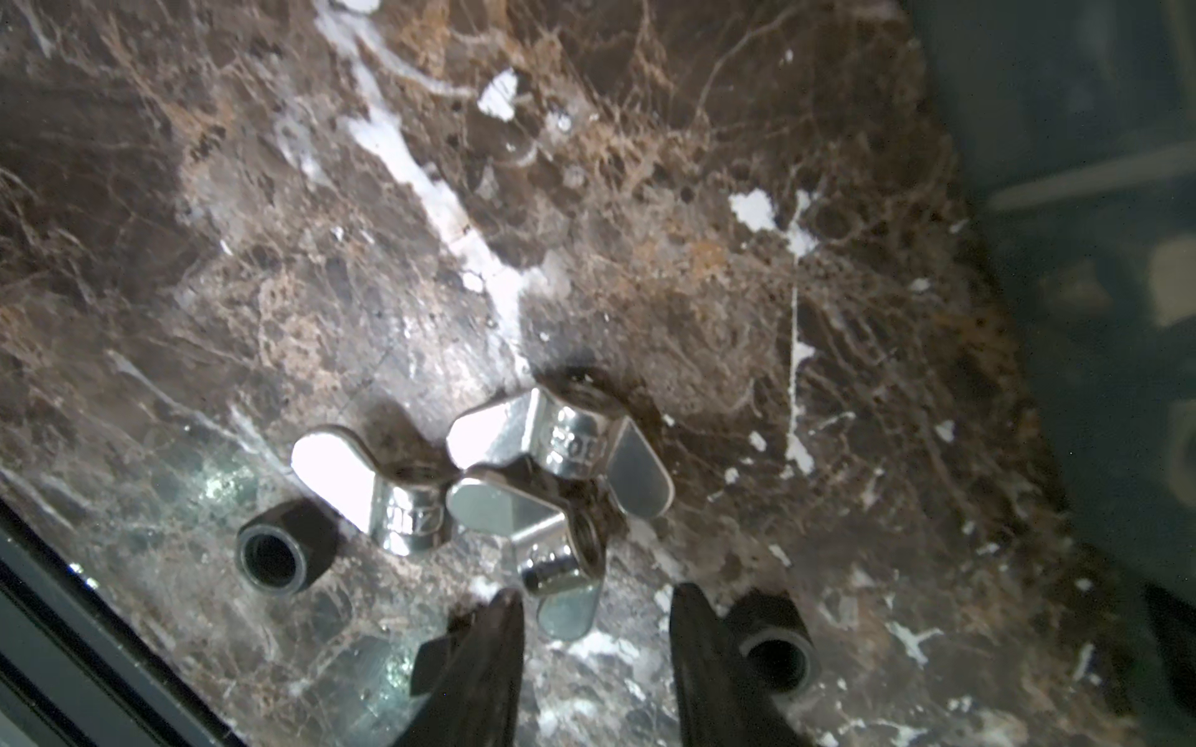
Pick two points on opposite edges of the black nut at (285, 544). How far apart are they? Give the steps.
True size ≈ 2.2 cm
Edges: (257, 516), (318, 577)
Apparent size = √((318 - 257)² + (577 - 516)²) = 86 px
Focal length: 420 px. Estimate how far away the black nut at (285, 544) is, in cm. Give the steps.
Distance from the camera = focal length · true size / apparent size = 420 · 2.2 / 86 = 10.7 cm
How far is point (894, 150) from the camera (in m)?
0.091
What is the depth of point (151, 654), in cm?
13.6
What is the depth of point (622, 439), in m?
0.097
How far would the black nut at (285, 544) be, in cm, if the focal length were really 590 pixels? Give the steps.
Distance from the camera = focal length · true size / apparent size = 590 · 2.2 / 86 = 15.1 cm
